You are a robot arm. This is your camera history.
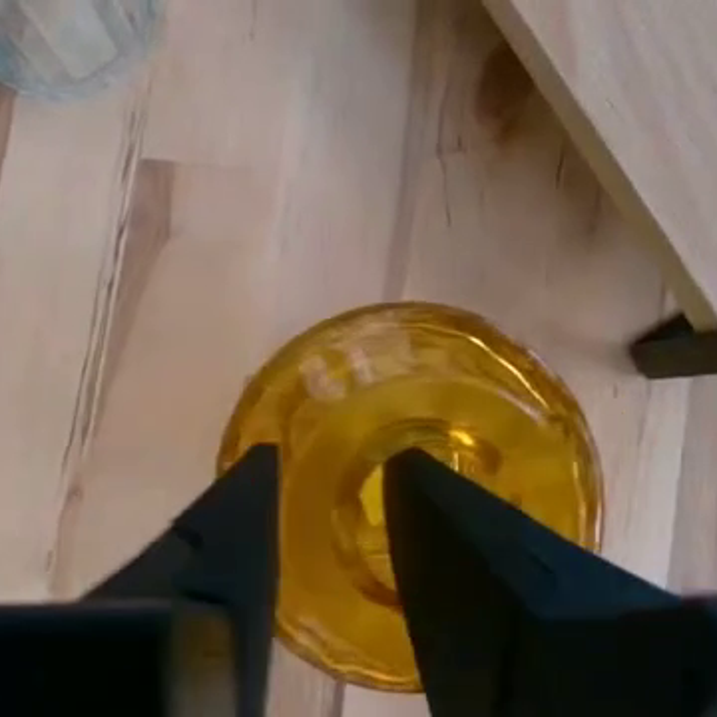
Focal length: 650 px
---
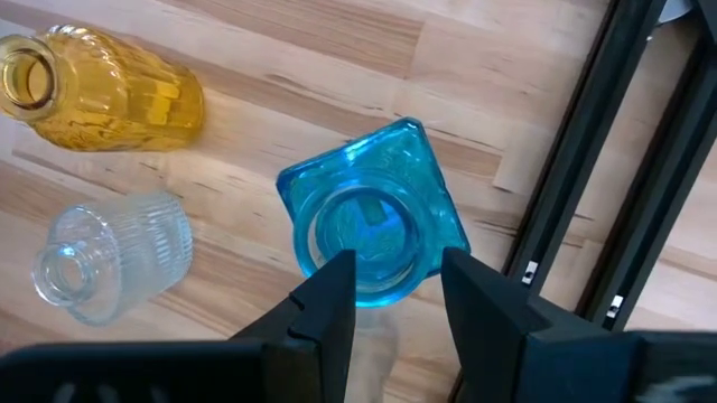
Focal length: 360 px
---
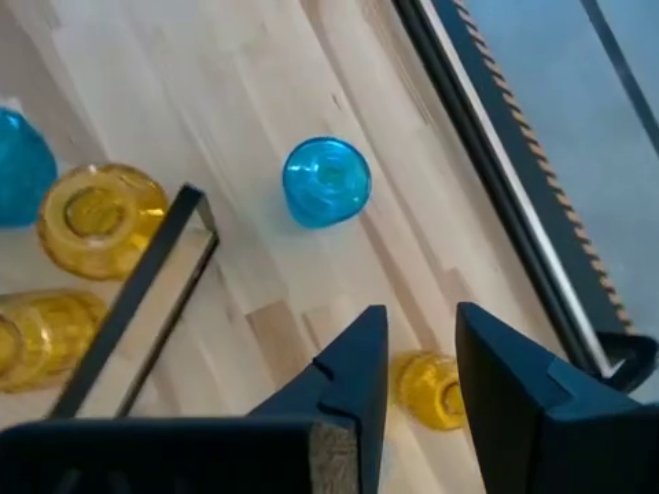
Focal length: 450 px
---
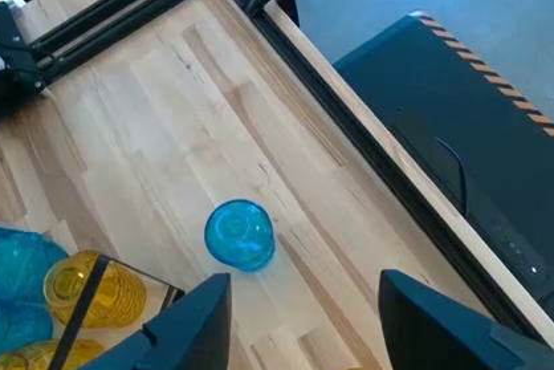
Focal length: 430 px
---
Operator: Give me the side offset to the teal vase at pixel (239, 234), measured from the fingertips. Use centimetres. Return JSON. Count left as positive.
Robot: {"left_cm": 3.7}
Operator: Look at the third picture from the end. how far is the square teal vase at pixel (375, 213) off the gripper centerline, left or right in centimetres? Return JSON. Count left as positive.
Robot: {"left_cm": 0.7}
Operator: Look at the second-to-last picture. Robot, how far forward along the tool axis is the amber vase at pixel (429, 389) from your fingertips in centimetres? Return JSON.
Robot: {"result_cm": 19.3}
